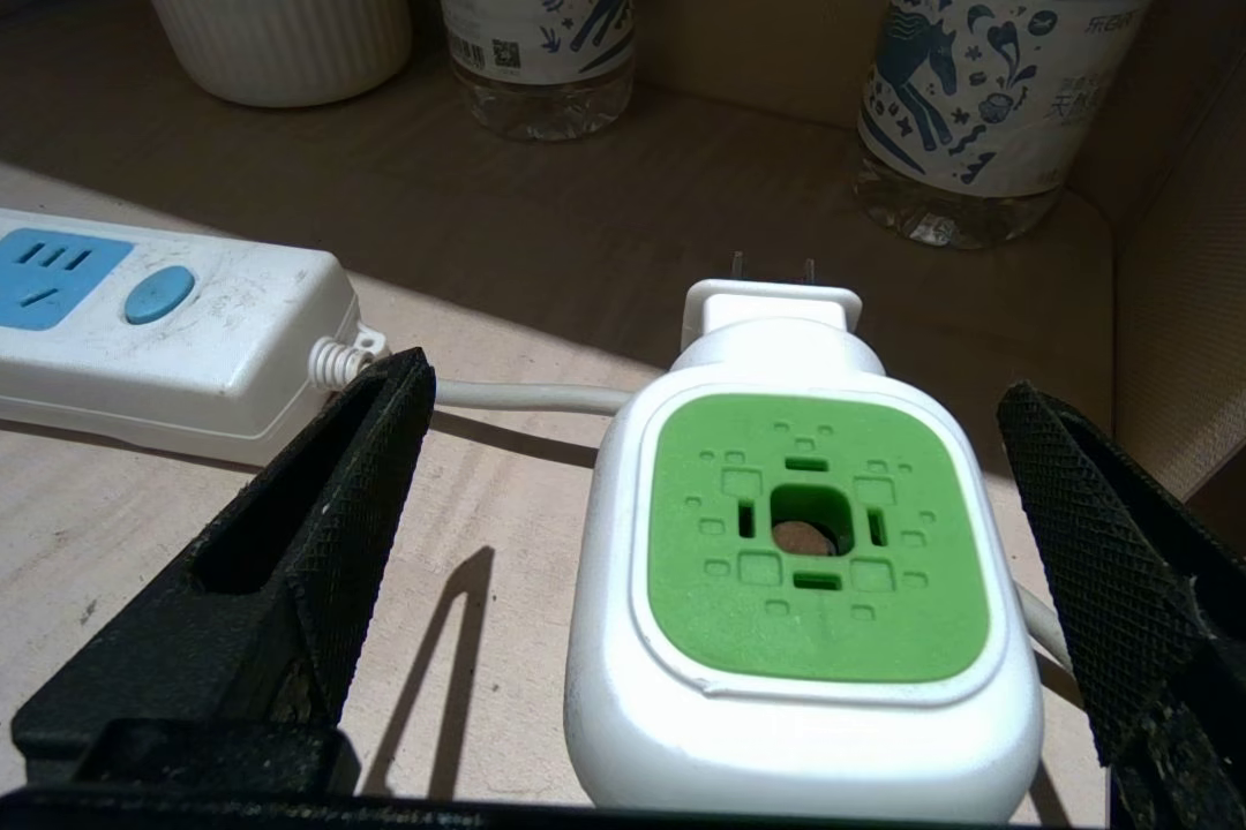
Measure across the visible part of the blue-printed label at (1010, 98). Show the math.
Physical span ≈ 7.0 cm
Endpoints: (862, 98), (1103, 98)
Apparent span = 1103 − 862 = 241 px
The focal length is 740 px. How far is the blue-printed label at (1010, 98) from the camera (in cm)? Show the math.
Distance from the camera = focal length × physical span / apparent span = 740 × 7.0 / 241 = 21.5 cm
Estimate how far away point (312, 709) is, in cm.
7.8
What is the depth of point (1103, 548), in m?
0.09
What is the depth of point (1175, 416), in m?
0.17
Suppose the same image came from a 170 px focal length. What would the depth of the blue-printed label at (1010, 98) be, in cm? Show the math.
Distance from the camera = focal length × physical span / apparent span = 170 × 7.0 / 241 = 4.9 cm
